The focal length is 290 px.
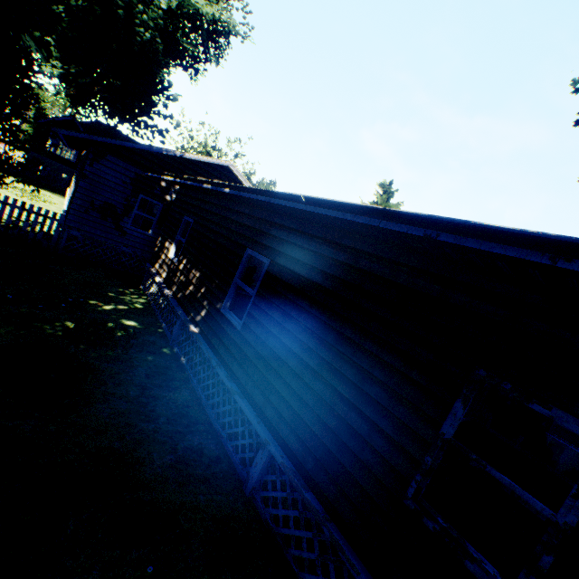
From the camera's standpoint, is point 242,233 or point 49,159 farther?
point 49,159

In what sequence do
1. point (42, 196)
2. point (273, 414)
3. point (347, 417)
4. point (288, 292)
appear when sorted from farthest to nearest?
point (42, 196)
point (288, 292)
point (273, 414)
point (347, 417)

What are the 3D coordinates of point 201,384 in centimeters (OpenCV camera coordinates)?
(-206, 223, 675)

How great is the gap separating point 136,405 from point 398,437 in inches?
188

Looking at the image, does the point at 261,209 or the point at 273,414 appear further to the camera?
the point at 261,209

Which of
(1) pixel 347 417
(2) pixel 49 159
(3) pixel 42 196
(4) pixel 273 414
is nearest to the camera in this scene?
(1) pixel 347 417

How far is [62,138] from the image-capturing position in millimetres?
14203

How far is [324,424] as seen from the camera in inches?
156

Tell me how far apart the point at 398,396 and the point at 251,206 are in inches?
212

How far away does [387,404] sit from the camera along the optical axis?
340cm

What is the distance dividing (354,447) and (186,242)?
816 centimetres

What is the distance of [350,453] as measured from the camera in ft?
11.7

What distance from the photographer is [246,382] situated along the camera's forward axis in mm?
5422

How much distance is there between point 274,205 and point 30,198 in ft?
80.1

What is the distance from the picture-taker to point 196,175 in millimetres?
13805

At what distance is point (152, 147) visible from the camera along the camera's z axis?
39.4 feet

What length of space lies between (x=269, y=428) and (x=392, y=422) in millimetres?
2173

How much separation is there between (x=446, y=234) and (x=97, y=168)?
45.1 ft

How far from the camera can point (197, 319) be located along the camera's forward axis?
757 centimetres

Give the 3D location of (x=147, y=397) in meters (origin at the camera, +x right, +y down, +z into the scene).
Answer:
(-2.90, 2.20, 5.88)

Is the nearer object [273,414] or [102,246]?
[273,414]

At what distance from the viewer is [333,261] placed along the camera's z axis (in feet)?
15.1

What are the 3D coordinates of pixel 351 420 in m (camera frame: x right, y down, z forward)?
(0.79, 1.66, 3.68)
